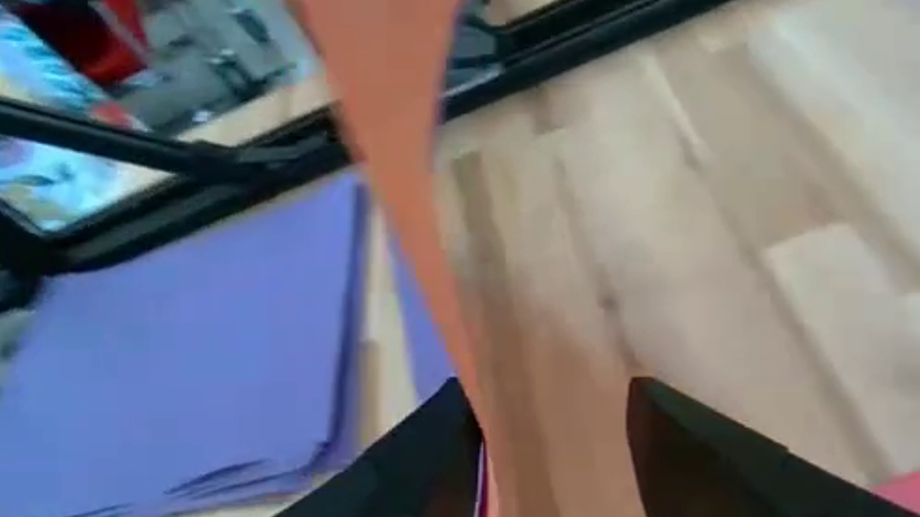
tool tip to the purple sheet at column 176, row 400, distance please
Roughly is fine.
From the fingertips, the distance to the purple sheet at column 176, row 400 comes to 38 centimetres.
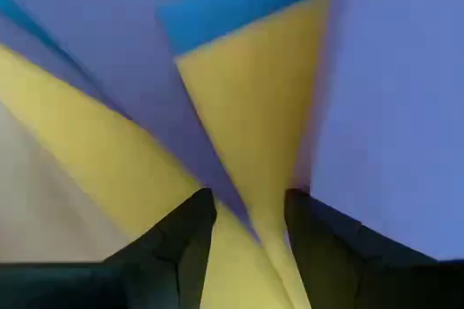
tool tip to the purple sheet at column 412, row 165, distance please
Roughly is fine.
From the fingertips, the distance to the purple sheet at column 412, row 165 comes to 8 centimetres.
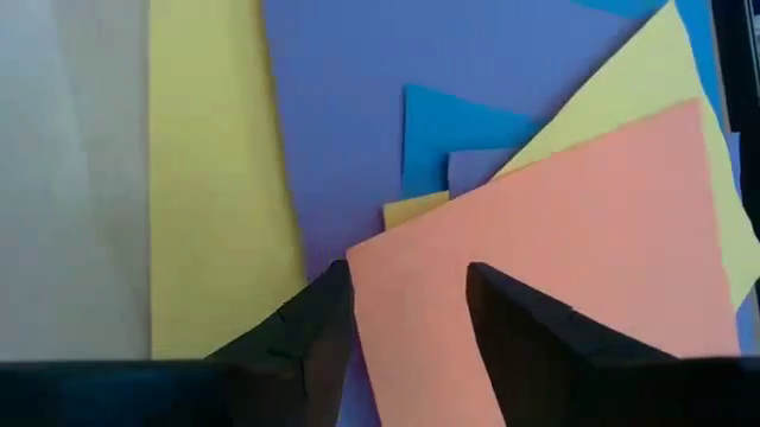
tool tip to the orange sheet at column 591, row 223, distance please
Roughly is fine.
From the fingertips, the distance to the orange sheet at column 591, row 223 comes to 13 centimetres.
